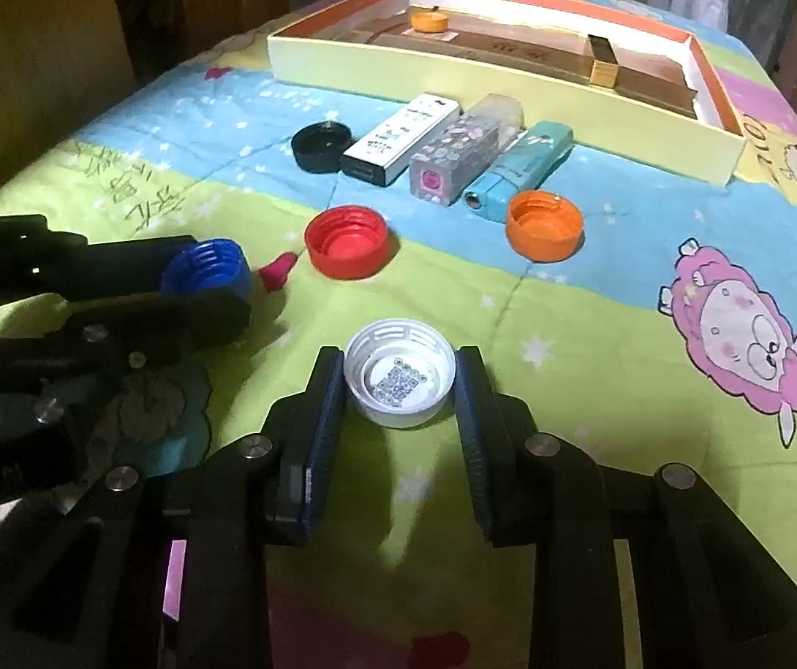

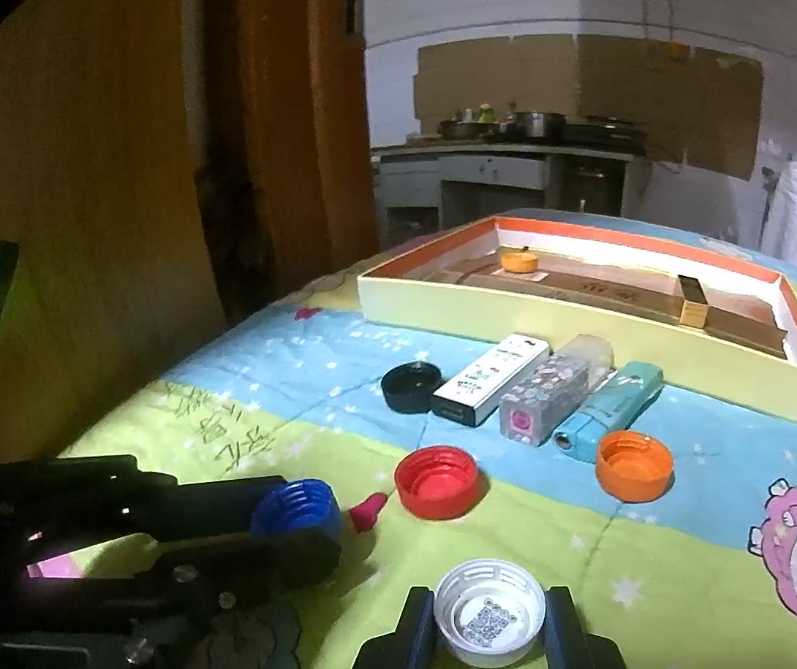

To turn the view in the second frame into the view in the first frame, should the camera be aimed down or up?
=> down
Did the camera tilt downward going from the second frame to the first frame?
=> yes
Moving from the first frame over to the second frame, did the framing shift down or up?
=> up
